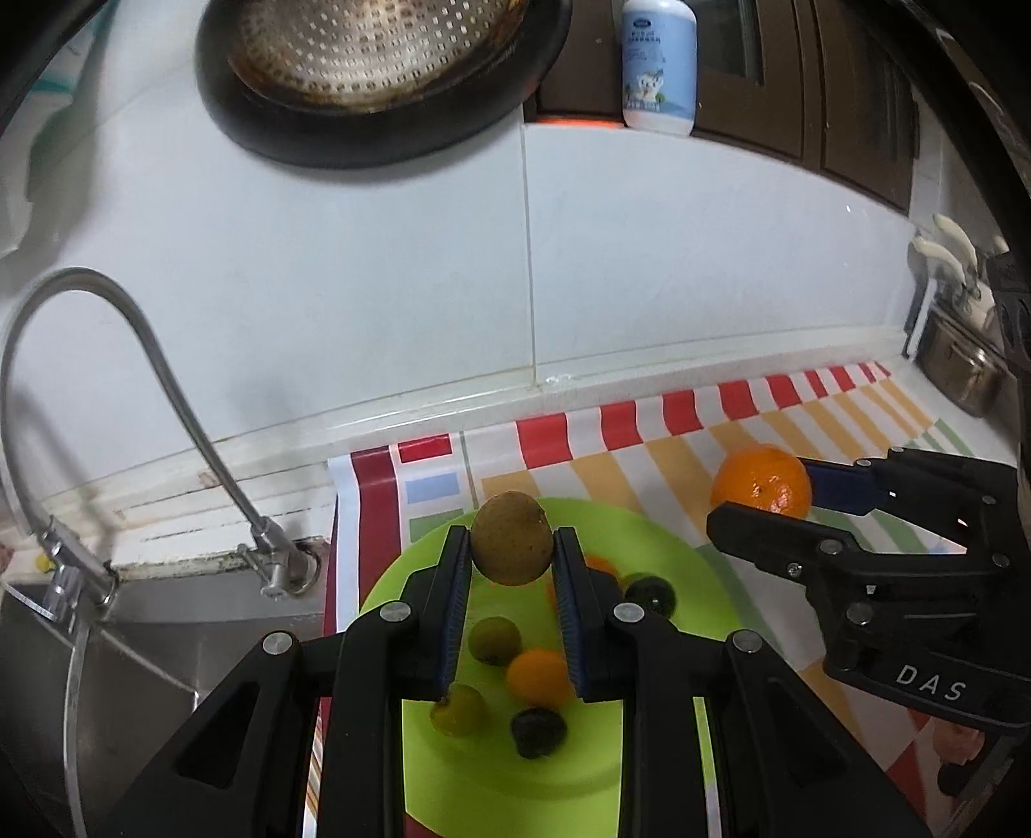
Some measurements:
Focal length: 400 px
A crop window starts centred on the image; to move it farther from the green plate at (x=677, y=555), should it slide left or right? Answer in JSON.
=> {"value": "left"}
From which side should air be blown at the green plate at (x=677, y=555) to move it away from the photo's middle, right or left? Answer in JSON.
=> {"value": "left"}
